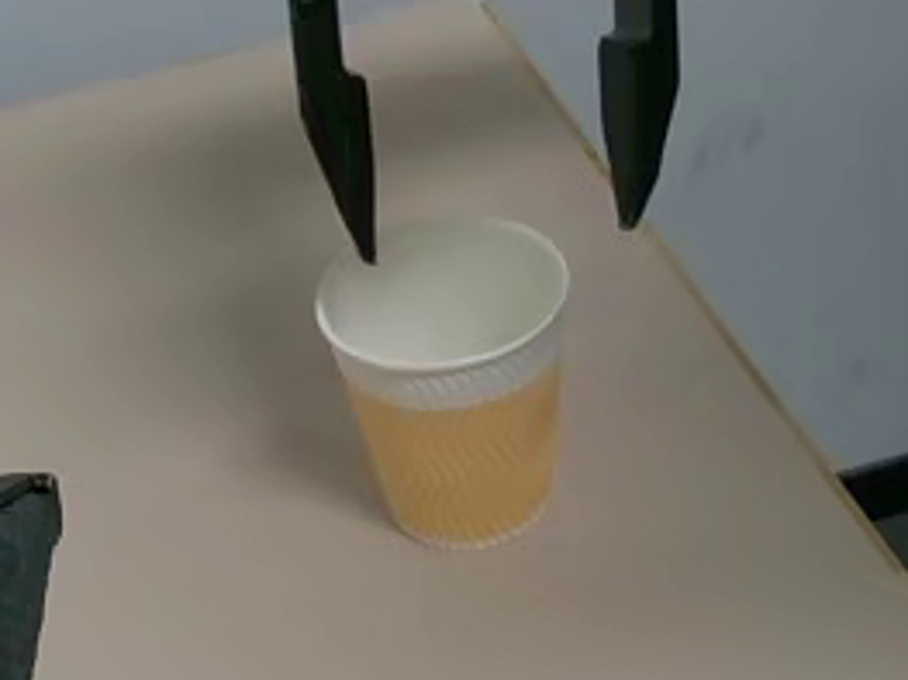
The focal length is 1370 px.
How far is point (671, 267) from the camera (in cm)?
49.2
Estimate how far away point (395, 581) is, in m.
0.41
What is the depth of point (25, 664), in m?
0.10
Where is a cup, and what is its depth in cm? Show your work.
Location: (447, 326)
Edges: (443, 222), (443, 543)
Apparent span = 543 − 222 = 321 px
Real span ≈ 9.6 cm
Distance from the camera = focal length × real span ÷ apparent span = 1370 × 9.6 ÷ 321 = 41.0 cm
